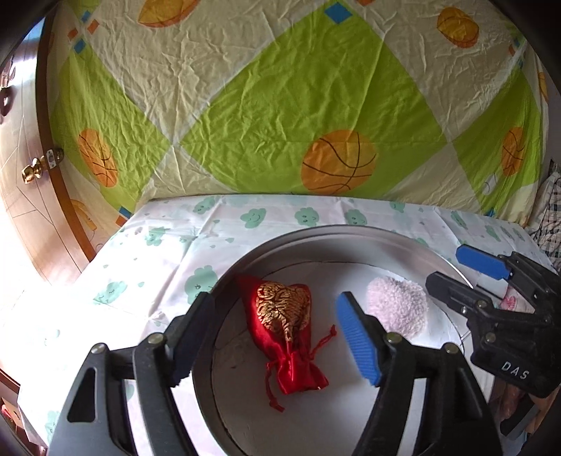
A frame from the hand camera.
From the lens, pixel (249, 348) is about 18.2 centimetres away.
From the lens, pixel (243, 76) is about 27.2 centimetres away.
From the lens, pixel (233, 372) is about 16.0 centimetres away.
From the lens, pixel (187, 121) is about 32.4 centimetres away.
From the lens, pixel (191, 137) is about 34.5 centimetres away.
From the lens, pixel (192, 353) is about 7.9 centimetres away.
